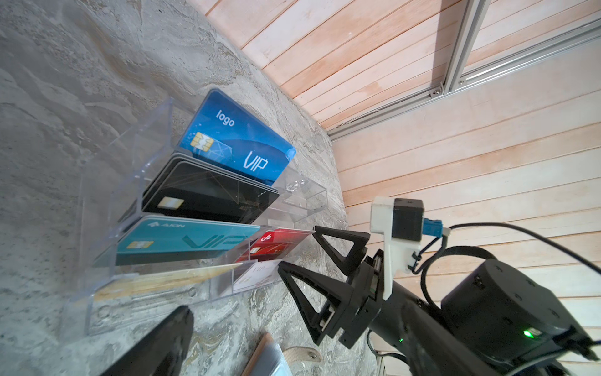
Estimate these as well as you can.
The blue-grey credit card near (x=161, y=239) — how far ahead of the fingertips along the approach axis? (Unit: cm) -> 3.4 cm
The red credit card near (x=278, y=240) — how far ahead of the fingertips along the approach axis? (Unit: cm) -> 10.9 cm
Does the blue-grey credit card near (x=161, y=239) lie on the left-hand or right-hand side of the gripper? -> Left
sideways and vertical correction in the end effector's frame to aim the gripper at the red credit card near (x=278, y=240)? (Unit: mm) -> 14 mm left / 47 mm down
